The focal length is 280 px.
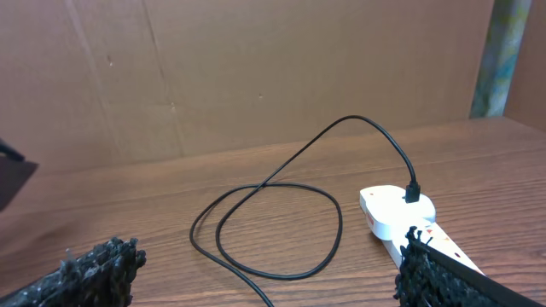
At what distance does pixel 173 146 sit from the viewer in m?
0.635

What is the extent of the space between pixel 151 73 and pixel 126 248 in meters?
0.554

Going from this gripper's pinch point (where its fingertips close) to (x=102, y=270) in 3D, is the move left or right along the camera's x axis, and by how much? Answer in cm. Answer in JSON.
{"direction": "left", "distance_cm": 4.6}

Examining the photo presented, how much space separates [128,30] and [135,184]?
0.988ft

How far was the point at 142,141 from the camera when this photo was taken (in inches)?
24.67

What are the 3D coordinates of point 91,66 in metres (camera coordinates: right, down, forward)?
(-0.363, -0.175, 0.557)

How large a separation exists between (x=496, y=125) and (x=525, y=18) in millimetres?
213

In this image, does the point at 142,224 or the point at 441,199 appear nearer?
the point at 441,199

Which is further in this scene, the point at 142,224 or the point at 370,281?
the point at 142,224

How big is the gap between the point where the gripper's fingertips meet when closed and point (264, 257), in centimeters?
25.7

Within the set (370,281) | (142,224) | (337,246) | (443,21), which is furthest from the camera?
(443,21)

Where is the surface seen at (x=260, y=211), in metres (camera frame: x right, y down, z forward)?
(-0.015, 0.090, 0.416)

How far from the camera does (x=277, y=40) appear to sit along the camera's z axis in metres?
0.552

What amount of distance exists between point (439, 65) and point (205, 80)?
497 millimetres

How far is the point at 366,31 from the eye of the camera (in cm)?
55.1

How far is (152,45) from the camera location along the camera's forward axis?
546 mm

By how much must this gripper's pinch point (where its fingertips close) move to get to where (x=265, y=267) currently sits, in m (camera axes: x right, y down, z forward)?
(-0.005, 0.099, 0.226)

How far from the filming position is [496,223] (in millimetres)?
336

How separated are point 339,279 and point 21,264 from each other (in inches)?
16.61

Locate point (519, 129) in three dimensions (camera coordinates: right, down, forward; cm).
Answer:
(50.5, -4.7, 55.7)

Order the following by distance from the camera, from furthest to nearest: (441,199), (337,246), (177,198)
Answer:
1. (177,198)
2. (441,199)
3. (337,246)

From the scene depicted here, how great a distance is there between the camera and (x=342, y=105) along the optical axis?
24.12 inches

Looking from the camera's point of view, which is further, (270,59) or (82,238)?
(270,59)

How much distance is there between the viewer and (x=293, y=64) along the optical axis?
1.879 ft

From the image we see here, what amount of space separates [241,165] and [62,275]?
49.8cm

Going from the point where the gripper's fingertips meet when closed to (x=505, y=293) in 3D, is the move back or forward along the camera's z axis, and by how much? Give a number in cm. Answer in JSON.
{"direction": "back", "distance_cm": 3.5}

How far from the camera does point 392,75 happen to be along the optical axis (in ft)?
1.935
